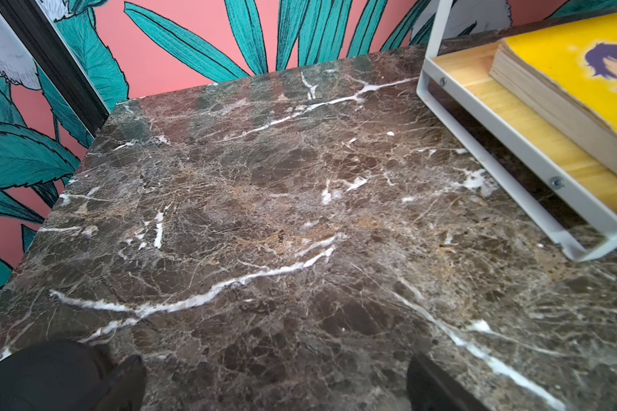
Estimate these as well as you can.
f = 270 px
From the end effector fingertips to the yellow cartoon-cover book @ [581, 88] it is 24.9 centimeters.
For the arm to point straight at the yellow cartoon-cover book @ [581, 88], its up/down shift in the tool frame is 7.8 centimeters up.
